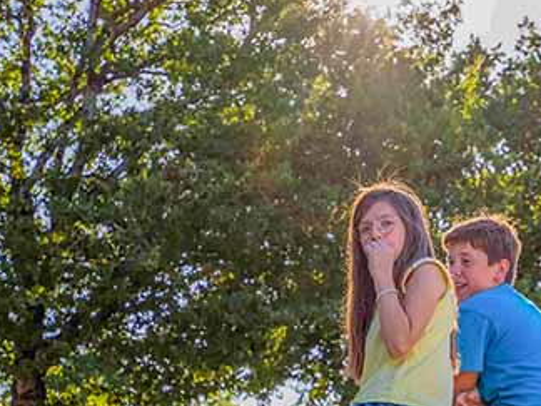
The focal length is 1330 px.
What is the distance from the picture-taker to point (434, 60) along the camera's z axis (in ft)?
84.5

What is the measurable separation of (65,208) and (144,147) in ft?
5.87

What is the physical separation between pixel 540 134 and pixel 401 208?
24143 millimetres

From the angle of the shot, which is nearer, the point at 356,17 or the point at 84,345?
the point at 84,345

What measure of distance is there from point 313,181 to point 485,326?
16330 millimetres

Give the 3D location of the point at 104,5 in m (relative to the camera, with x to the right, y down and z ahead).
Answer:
(-2.80, -3.36, 23.67)

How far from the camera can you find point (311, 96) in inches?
834

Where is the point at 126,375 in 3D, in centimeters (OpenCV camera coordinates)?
(-221, 267, 2095)

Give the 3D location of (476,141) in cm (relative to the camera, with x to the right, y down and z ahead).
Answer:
(352, -107, 2263)

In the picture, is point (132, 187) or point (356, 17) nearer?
point (132, 187)

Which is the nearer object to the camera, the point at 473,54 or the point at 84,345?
the point at 84,345

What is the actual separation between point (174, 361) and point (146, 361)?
1.46 feet

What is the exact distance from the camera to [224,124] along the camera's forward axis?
2058 centimetres

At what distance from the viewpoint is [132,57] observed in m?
22.5

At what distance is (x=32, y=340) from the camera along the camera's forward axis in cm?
2026

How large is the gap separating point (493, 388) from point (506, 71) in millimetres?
25793

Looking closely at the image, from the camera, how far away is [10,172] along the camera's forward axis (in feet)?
68.3

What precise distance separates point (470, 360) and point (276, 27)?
18069 millimetres

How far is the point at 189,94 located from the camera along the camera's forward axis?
2130 cm

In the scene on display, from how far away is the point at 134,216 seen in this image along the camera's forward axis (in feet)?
64.9

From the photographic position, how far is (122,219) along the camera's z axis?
65.1ft
